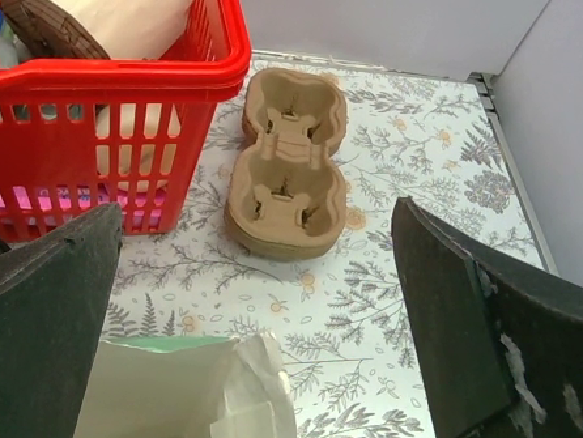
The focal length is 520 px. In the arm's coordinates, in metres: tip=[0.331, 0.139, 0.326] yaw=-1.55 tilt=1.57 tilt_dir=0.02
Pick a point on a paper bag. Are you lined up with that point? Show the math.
Paper bag: pixel (229, 388)
Where the gripper would land if lowered vertically: (198, 436)
Error right in the image ≈ 0.001 m
Error up in the image ≈ -0.027 m, after correcting for the viewing angle (in raw pixels, the point is above the landing spot)
Image right, in the arm's axes = (cos(yaw), sin(yaw)) = (cos(-1.55), sin(-1.55)) = (0.021, -1.000)
Image up, in the arm's axes = (-sin(yaw), cos(yaw)) = (1.000, 0.021)
Move = error right × image right + error up × image up = 0.001 × (0.021, -1.000) + (-0.027) × (1.000, 0.021) = (-0.027, -0.002) m
Target = tip + move = (0.331, 0.139) + (-0.027, -0.002) = (0.304, 0.137) m
Length of the move = √((-0.027)² + (-0.002)²) = 0.027 m
Lined up (within 0.02 m)? 0.027 ≥ 0.02, so no
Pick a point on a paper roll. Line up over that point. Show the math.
Paper roll: pixel (127, 110)
Where the gripper would land if lowered vertically: (198, 436)
Error right in the image ≈ -0.065 m
Error up in the image ≈ 0.138 m
Image right, in the arm's axes = (cos(yaw), sin(yaw)) = (cos(-1.55), sin(-1.55)) = (0.021, -1.000)
Image up, in the arm's axes = (-sin(yaw), cos(yaw)) = (1.000, 0.021)
Move = error right × image right + error up × image up = -0.065 × (0.021, -1.000) + 0.138 × (1.000, 0.021) = (0.137, 0.068) m
Target = tip + move = (0.331, 0.139) + (0.137, 0.068) = (0.468, 0.207) m
Length of the move = √(0.137² + 0.068²) = 0.153 m
Lined up to begin with (within 0.02 m)? 0.153 ≥ 0.02, so no
